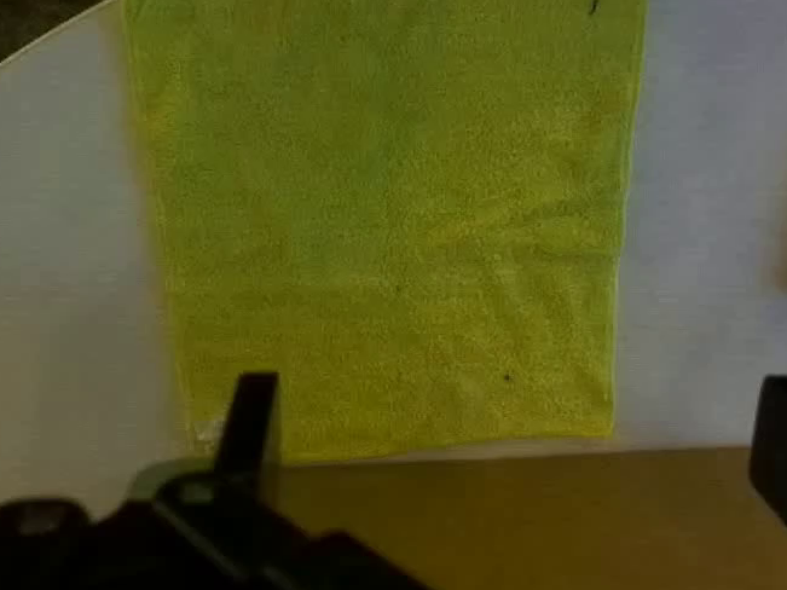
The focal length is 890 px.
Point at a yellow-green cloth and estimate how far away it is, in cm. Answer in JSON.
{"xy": [389, 86], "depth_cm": 56.1}
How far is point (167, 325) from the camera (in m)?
0.638
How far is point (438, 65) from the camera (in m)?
0.556
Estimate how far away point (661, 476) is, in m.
0.662
